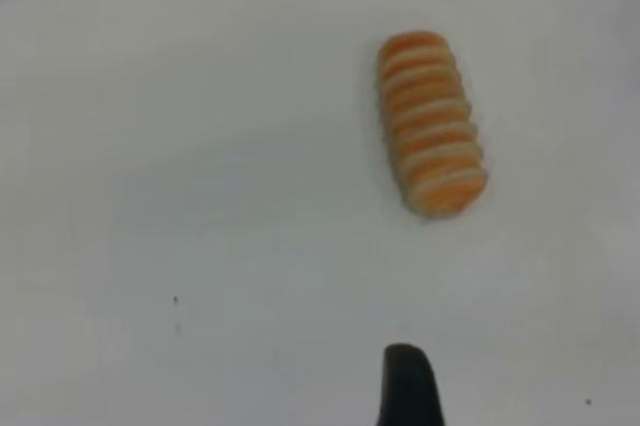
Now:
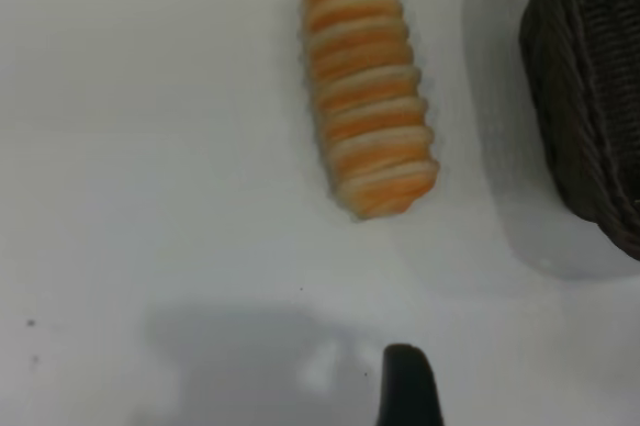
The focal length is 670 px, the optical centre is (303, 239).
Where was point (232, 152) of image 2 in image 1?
[323, 172]
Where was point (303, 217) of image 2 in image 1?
[380, 220]
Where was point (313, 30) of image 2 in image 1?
[385, 78]
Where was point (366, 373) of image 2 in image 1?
[434, 342]
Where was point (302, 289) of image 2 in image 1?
[380, 275]
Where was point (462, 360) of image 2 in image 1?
[517, 333]
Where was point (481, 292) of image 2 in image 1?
[531, 278]
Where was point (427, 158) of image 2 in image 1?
[478, 168]
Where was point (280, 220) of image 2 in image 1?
[361, 222]
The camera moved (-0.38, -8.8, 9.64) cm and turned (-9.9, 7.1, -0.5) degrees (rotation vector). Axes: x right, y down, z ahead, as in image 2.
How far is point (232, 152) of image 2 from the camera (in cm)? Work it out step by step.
Same point in image 1: (323, 172)
Lens distortion: small
Without the rotation = (323, 172) rotated by (9.9, -7.1, 0.5) degrees = (240, 51)
Disparity in y = 51 − 152 = -101 px
Pixels from centre = 51 − 239 = -188 px
Depth = (focal length × move down − pixels from centre × move ahead) / disparity = (670 × (-8.8) − (-188) × 9.64) / (-101) = (-5896 − (-1812.32)) / (-101) = -4083.68 / (-101) = 40.4 cm
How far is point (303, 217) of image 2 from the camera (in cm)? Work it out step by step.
Same point in image 1: (380, 220)
Lens distortion: small
Without the rotation = (380, 220) rotated by (9.9, -7.1, 0.5) degrees = (298, 103)
Disparity in y = 103 − 217 = -114 px
Pixels from centre = 103 − 239 = -136 px
Depth = (focal length × move down − pixels from centre × move ahead) / disparity = (670 × (-8.8) − (-136) × 9.64) / (-114) = (-5896 − (-1311.04)) / (-114) = -4584.96 / (-114) = 40.2 cm
